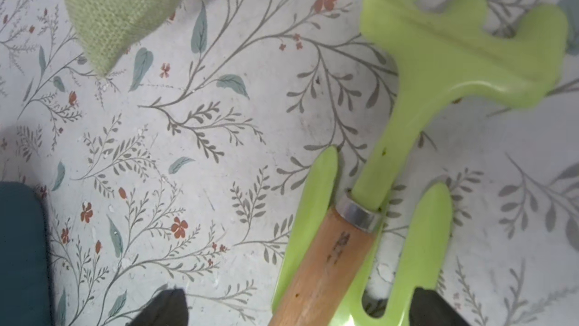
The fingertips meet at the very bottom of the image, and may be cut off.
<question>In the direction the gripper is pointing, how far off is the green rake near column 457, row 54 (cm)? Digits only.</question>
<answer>5.2</answer>
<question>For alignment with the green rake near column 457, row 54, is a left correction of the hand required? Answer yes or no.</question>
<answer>No</answer>
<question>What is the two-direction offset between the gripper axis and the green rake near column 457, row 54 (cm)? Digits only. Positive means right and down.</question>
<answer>5.9, -6.1</answer>
